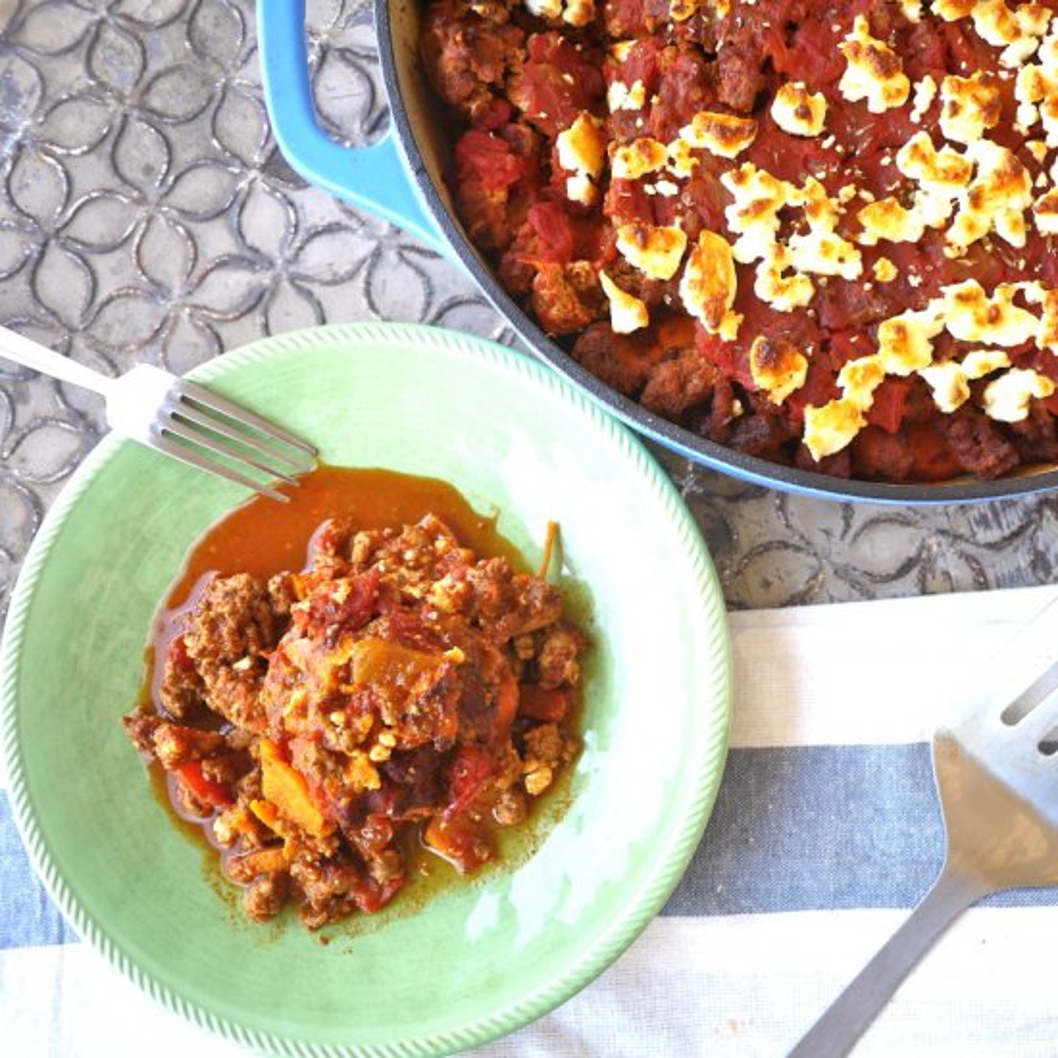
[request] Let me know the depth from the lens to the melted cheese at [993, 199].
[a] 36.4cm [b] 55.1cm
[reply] b
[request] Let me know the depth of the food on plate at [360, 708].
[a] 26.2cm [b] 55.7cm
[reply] b
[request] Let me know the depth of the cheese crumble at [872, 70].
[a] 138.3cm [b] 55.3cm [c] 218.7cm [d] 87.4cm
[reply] b
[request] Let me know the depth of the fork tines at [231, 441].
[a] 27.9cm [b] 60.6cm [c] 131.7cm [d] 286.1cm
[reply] b
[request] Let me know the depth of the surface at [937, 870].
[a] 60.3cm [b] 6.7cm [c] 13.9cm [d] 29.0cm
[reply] a
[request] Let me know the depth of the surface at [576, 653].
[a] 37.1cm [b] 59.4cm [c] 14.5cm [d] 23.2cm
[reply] b
